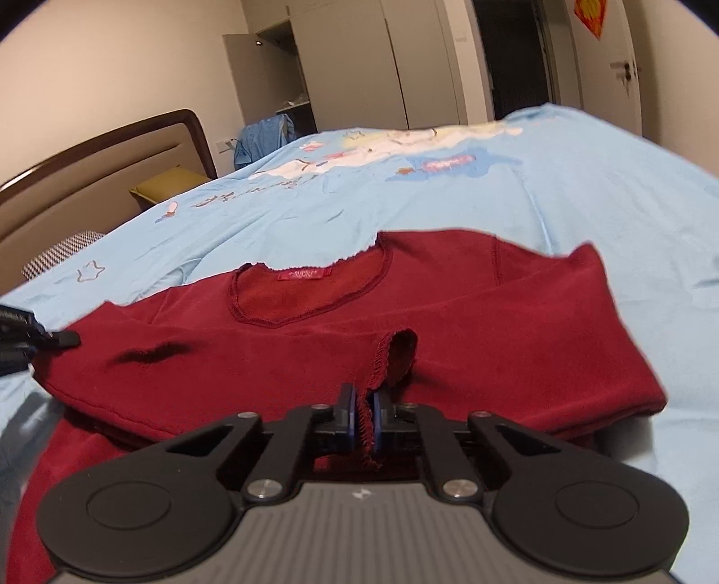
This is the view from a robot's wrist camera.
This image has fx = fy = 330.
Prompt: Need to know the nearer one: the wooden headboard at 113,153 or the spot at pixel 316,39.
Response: The wooden headboard at 113,153

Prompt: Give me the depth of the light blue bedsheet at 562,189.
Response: 1.3 ft

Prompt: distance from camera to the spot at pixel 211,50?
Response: 6.1 ft

